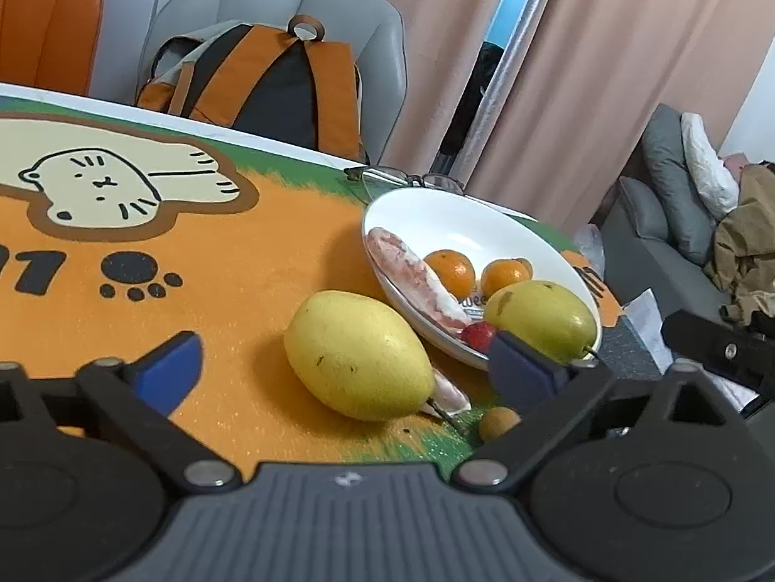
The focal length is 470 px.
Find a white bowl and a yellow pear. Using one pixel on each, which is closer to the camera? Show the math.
White bowl: pixel (515, 234), depth ≈ 41.4 cm
Yellow pear: pixel (358, 362), depth ≈ 21.0 cm
Compare the depths: 21.0 < 41.4
Answer: yellow pear
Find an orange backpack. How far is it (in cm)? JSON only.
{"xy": [264, 89], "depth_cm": 68.7}
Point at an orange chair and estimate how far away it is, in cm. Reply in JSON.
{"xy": [0, 7], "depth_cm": 70.1}
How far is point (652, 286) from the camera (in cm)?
152.3
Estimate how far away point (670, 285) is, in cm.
144.1
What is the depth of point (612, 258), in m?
1.79
